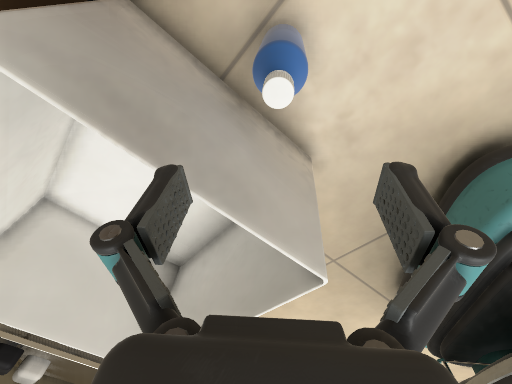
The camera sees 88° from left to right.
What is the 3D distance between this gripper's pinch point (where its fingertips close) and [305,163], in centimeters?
32.5

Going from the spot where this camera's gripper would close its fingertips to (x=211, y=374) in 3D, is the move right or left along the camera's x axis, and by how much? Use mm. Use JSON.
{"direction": "left", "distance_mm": 20}

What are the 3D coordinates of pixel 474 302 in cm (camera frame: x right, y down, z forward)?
(37.4, 18.9, 45.0)

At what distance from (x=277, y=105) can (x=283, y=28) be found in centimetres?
15.5

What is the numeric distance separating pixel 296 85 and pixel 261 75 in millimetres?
37

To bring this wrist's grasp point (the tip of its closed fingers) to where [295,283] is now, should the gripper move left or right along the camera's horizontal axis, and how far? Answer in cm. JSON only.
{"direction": "right", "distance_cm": 3.7}

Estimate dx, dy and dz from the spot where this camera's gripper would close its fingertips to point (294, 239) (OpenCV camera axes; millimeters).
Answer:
(31, 57, 155)

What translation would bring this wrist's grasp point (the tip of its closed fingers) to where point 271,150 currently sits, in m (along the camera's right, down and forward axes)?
(0.011, -0.056, 0.250)

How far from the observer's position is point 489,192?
39.5 centimetres

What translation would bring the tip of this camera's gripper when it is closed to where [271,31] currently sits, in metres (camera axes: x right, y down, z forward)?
(0.007, -0.196, 0.193)

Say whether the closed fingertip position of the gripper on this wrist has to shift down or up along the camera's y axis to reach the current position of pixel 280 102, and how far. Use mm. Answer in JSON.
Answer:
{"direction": "up", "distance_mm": 74}

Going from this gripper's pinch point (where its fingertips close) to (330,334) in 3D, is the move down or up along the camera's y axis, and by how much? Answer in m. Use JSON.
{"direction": "down", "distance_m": 0.036}

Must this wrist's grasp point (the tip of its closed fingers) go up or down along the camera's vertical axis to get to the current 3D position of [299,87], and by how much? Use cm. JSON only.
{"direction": "up", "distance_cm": 10.5}

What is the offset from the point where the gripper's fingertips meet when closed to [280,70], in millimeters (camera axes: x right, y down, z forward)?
(10, -103, 98)

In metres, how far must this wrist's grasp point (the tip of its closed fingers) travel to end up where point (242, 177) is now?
0.16

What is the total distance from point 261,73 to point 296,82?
0.118 ft

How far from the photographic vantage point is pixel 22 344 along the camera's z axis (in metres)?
1.08

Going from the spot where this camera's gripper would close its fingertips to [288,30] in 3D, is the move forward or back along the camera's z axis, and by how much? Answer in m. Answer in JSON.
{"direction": "forward", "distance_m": 0.181}

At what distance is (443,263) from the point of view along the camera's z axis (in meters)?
0.08

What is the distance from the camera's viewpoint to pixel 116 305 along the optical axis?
23.10 inches
